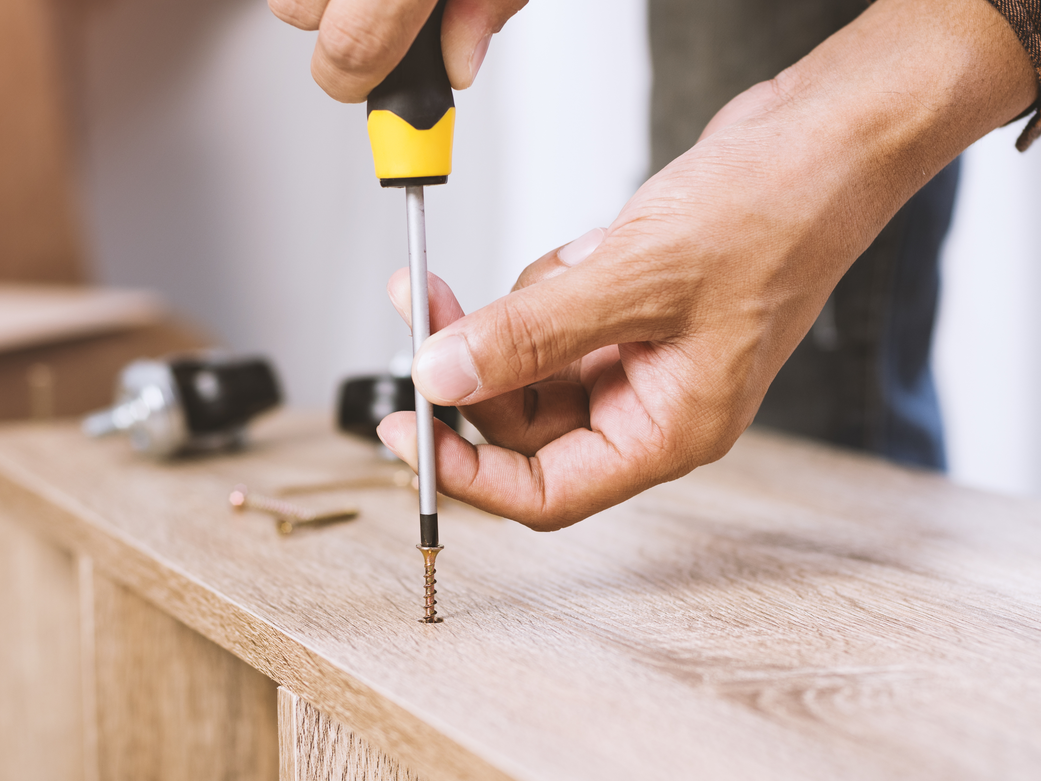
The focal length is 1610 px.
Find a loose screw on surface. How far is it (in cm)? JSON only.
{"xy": [288, 512], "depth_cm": 47.0}
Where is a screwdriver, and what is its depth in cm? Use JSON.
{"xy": [416, 167], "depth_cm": 39.1}
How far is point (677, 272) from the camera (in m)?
0.36
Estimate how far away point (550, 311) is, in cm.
36.2
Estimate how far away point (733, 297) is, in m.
0.37
